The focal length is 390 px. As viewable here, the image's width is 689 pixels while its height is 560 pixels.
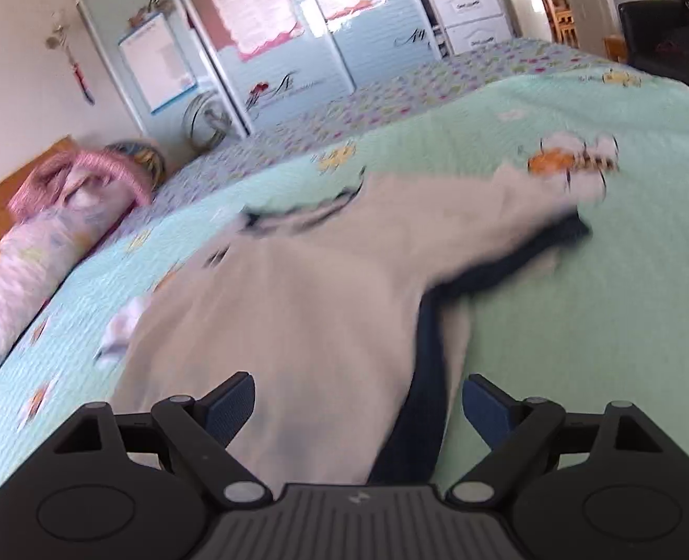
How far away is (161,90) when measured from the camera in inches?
88.26

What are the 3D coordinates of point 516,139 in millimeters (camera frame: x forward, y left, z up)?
(476, -235, 196)

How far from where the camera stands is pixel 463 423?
0.684 ft

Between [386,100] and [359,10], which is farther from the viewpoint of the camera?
[359,10]

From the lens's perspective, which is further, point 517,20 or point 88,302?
point 517,20

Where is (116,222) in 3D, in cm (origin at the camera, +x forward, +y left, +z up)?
(140.1, 94.2, 23.8)

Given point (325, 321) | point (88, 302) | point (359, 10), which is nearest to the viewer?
point (325, 321)

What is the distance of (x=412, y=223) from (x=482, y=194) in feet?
0.262

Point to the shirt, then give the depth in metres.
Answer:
(318,301), 0.336 metres

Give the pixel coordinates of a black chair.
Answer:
[674,45]

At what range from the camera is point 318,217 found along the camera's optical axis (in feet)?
1.673

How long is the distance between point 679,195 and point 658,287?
130mm

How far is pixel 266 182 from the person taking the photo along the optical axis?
2.617ft

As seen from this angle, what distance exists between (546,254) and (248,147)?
1209 mm

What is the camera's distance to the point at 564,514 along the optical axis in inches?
1.77

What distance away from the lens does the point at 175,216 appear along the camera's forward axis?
950mm

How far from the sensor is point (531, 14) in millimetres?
3048

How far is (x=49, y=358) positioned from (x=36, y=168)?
86.7cm

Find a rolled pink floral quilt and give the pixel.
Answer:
[5,280]

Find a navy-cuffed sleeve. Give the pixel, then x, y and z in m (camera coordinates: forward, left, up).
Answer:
(543, 228), at (0.292, -0.165, 0.044)

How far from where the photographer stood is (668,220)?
241 millimetres
